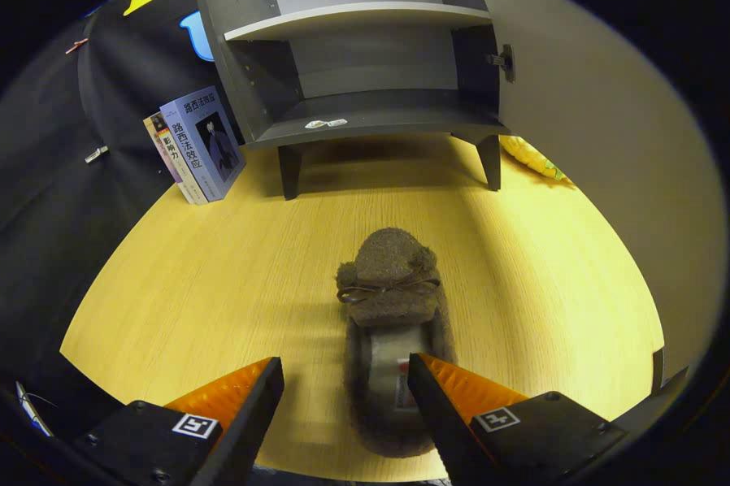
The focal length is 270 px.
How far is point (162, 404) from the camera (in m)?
0.189
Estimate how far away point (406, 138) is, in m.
0.550
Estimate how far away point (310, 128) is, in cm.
31.7
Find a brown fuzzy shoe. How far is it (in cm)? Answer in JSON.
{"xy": [390, 290], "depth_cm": 19.2}
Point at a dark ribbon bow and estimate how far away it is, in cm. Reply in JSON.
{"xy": [354, 294], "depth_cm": 19.5}
